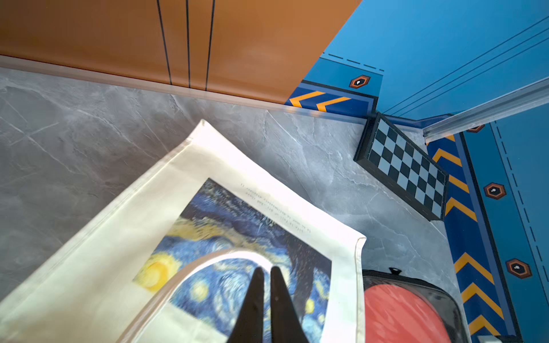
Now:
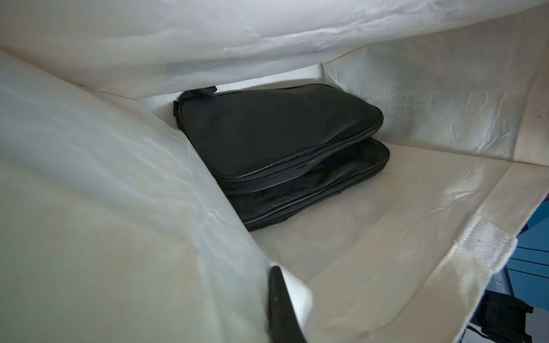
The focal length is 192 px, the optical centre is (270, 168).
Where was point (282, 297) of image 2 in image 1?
on the gripper
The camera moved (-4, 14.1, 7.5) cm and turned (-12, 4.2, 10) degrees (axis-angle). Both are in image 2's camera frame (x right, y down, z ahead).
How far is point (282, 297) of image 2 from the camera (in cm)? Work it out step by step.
Same point in image 1: it moves with the camera, so can't triangulate
Estimated depth ~ 7.3 cm
